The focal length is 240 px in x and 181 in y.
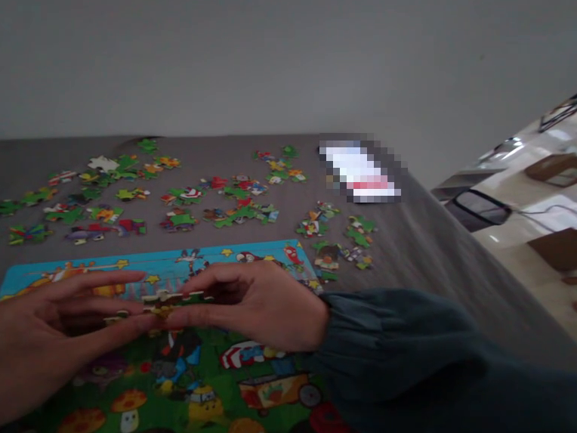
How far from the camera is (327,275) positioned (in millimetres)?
283

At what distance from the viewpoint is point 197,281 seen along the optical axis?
0.548 feet

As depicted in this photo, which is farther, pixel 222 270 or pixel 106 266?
pixel 106 266

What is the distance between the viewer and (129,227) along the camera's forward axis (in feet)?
0.788

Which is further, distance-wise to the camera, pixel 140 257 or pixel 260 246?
pixel 260 246

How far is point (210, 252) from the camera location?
9.96 inches

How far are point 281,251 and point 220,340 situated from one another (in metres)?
0.135

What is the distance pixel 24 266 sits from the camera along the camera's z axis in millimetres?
179

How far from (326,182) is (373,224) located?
104mm

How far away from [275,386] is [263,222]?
21.2cm

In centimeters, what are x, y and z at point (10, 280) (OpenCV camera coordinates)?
(-25.0, 7.6, 16.7)

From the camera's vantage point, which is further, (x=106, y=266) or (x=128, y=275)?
(x=106, y=266)

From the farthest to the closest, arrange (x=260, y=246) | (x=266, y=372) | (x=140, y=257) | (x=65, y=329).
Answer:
(x=260, y=246), (x=140, y=257), (x=266, y=372), (x=65, y=329)

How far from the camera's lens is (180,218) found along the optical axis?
0.270 metres

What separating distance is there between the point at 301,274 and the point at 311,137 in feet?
1.091

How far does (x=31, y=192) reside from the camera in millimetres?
226

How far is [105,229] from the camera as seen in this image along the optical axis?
230 millimetres

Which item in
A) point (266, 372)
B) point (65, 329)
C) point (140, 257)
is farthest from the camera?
point (140, 257)

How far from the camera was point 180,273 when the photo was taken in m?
0.224

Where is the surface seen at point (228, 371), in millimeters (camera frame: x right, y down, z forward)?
(-48, 169, 180)

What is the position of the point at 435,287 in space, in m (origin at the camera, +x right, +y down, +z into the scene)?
(0.164, 0.109, 0.314)

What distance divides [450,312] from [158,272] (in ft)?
0.784

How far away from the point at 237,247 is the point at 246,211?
6.9 cm
